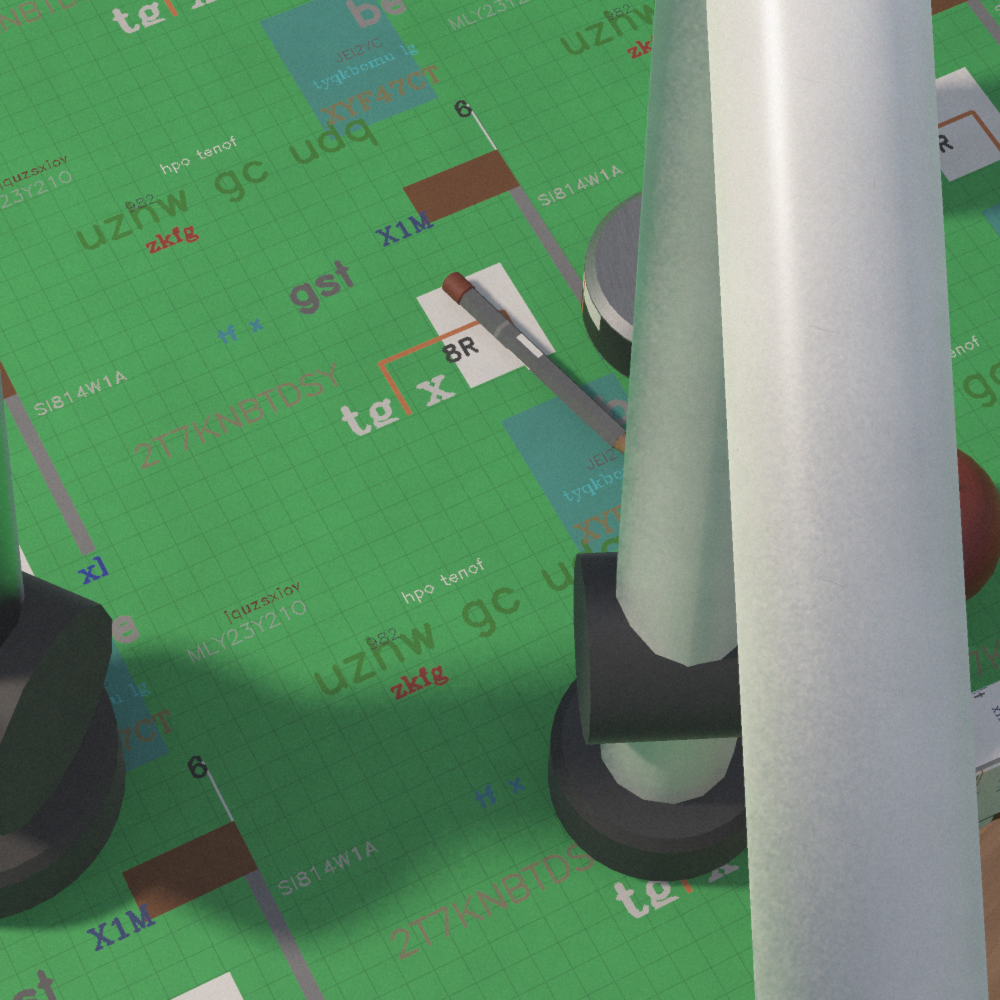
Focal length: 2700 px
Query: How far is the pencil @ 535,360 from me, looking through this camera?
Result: 108.1 cm, roughly.
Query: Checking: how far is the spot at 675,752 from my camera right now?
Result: About 92.2 cm.
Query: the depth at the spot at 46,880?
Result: The depth is 95.6 cm.
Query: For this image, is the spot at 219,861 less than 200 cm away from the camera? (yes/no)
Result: Yes
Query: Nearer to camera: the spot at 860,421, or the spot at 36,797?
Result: The nearer one is the spot at 860,421.
